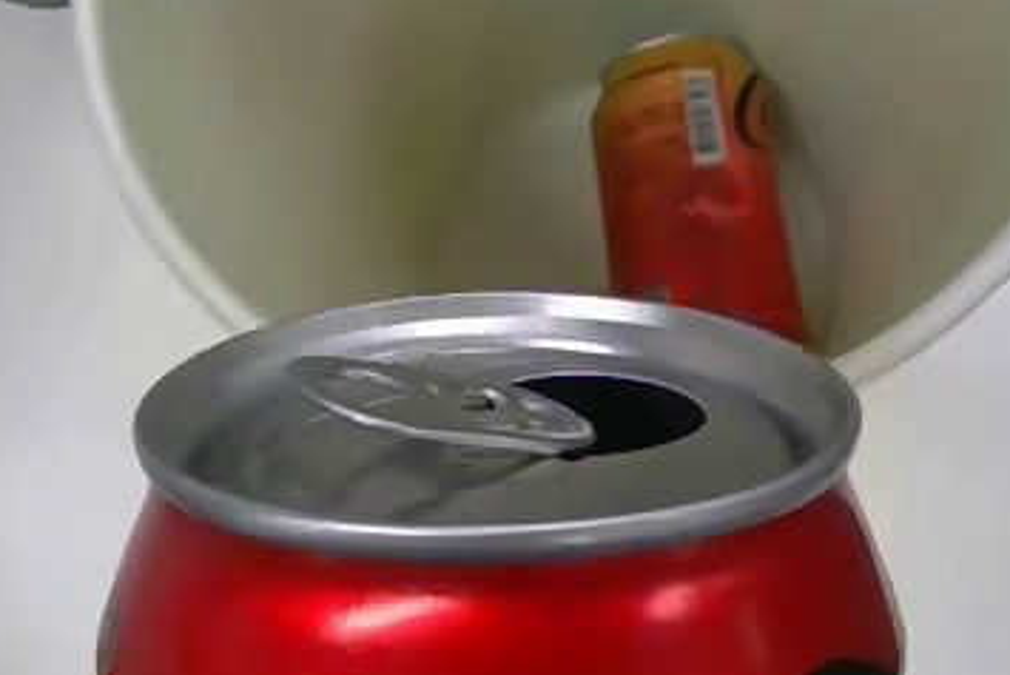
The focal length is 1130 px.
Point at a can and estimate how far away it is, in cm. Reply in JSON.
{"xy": [684, 149], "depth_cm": 37.3}
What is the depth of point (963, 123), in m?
0.297
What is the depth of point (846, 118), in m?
0.380
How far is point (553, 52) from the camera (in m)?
0.416
